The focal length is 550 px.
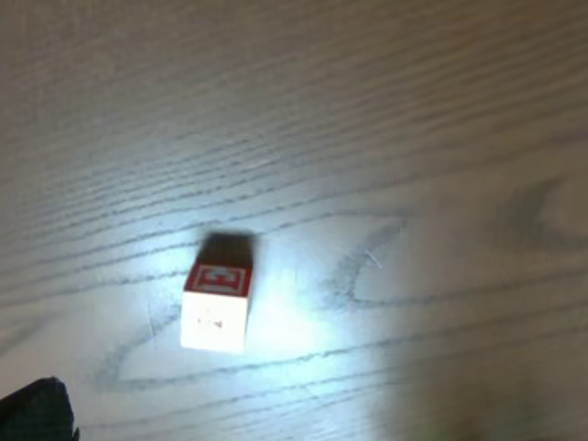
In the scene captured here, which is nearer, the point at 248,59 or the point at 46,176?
the point at 248,59

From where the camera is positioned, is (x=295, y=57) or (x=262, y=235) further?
(x=262, y=235)

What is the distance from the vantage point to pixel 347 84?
0.240m

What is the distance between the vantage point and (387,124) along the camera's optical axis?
0.247 meters

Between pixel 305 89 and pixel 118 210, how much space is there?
0.352 feet

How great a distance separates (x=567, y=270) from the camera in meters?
0.273

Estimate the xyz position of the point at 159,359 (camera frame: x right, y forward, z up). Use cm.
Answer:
(-7.3, 30.2, -7.6)

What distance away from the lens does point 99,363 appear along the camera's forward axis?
0.304 metres

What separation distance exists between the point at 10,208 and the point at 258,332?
13.6cm

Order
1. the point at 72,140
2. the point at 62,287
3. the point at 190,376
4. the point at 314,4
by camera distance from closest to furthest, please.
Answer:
the point at 314,4, the point at 72,140, the point at 62,287, the point at 190,376

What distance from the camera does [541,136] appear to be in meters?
0.246

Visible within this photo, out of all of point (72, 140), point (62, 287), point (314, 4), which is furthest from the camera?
point (62, 287)

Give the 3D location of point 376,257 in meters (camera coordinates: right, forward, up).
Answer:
(0.042, 0.274, -0.019)

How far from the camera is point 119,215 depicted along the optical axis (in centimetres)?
26.9

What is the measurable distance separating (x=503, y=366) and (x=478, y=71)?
0.165 m

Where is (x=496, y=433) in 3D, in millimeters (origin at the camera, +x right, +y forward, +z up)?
(122, 318, -128)

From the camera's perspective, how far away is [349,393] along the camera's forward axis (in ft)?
1.012

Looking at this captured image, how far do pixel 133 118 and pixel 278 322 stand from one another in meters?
0.126

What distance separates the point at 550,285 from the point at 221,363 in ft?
0.594

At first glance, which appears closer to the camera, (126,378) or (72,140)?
(72,140)

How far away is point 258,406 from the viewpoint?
314 millimetres

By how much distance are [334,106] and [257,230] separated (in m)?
0.071

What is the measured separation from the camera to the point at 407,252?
0.272 m
